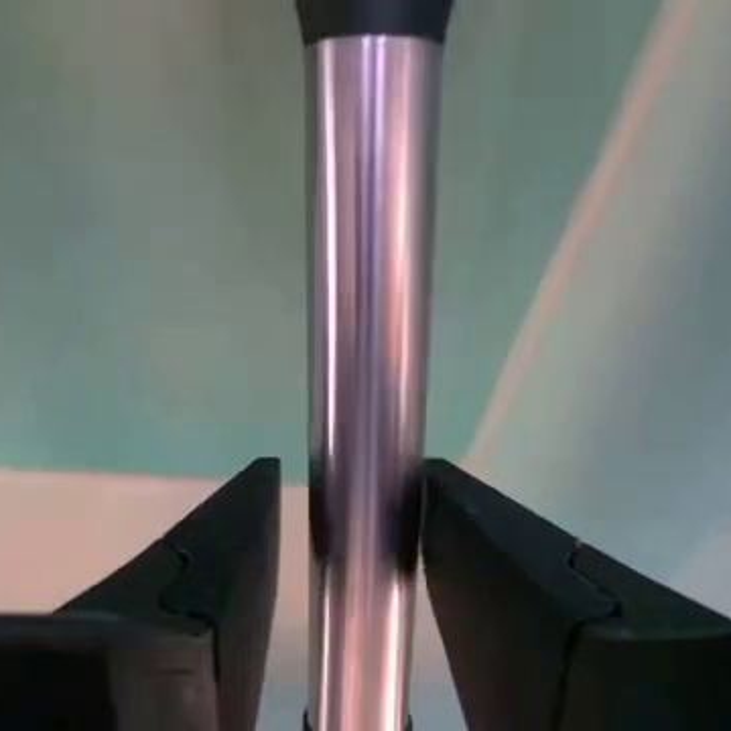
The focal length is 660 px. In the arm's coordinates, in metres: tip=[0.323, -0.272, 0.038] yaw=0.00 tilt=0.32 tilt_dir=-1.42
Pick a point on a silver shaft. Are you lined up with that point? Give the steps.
Silver shaft: pixel (372, 72)
Spot straight below the gripper: (346, 486)
Gap right in the image ~ 0.000 m
Gap up in the image ~ 0.064 m
Image right, in the arm's axes = (cos(yaw), sin(yaw)) = (cos(0.00), sin(0.00)) = (1.000, 0.000)
Image up, in the arm's axes = (-sin(yaw), cos(yaw)) = (0.000, 1.000)
Move = gap right * image right + gap up * image up = 0.000 * (1.000, 0.000) + 0.064 * (0.000, 1.000) = (0.000, 0.064) m
Target = tip + move = (0.323, -0.272) + (0.000, 0.064) = (0.323, -0.208) m
Distance to move = sqrt(0.000**2 + 0.064**2) = 0.064 m
Lined up (within 0.02 m)? 0.064 >= 0.02, so no
